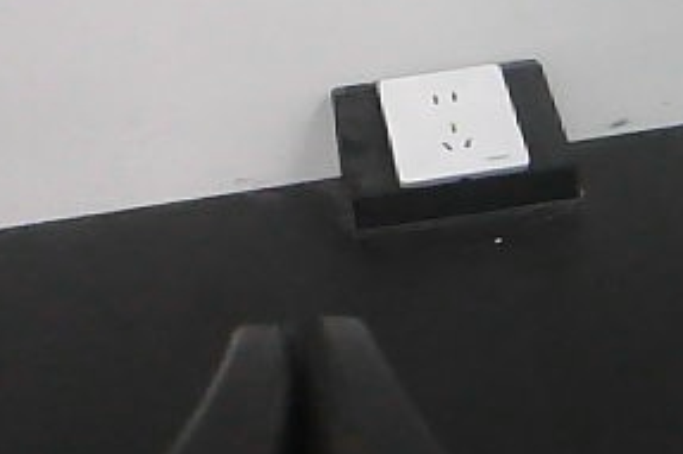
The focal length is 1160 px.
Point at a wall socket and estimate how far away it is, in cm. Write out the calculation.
Position in the image: (453, 124)
Opposite edges: (389, 135), (514, 115)
Span in the image = √((514 - 389)² + (135 - 115)²) = 127 px
True span ≈ 8.4 cm
Distance from the camera = focal length × true span / span in the image = 1160 × 8.4 / 127 = 76.7 cm
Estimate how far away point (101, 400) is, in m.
0.603
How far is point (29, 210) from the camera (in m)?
0.818
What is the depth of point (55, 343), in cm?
66.1
